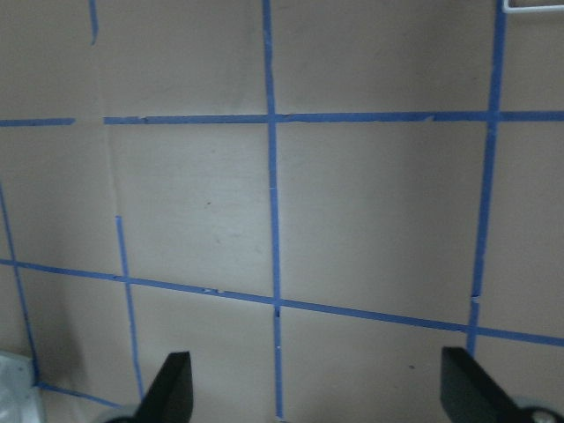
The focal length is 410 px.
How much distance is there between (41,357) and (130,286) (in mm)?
280

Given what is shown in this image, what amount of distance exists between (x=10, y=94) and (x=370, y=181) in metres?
0.551

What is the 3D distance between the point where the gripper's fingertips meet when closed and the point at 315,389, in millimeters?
440

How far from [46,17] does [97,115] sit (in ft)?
0.489

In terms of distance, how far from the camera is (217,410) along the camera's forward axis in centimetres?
62.7

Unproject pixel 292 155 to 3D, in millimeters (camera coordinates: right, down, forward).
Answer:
(10, -67, 489)

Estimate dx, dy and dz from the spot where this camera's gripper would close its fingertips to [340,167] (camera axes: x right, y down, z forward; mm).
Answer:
(54, -108, 313)

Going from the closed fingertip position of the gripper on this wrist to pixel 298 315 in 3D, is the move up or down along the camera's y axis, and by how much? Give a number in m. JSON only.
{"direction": "down", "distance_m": 0.078}

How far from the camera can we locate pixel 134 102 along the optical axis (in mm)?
544

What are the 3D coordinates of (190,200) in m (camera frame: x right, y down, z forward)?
(-0.125, -0.015, 0.552)

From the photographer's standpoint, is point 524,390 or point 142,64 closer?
point 524,390

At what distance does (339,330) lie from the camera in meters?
0.524

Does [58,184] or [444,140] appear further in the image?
[58,184]

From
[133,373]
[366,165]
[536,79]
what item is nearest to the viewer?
[536,79]

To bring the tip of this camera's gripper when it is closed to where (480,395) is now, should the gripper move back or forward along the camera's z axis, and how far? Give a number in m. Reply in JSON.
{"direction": "back", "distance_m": 0.045}

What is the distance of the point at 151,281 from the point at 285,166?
280 mm

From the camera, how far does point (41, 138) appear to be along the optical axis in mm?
614

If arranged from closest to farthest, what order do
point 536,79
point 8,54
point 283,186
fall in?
point 536,79 → point 283,186 → point 8,54

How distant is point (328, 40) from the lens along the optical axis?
444mm

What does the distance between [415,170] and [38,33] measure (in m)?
0.542

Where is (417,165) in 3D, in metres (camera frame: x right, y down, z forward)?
(0.144, -0.050, 0.444)

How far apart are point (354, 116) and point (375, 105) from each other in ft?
0.084

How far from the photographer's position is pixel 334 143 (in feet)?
1.536

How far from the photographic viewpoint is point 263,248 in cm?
53.2

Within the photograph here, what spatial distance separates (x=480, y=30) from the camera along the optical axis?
394 mm

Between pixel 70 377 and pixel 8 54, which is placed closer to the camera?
pixel 8 54

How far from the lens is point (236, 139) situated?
508mm
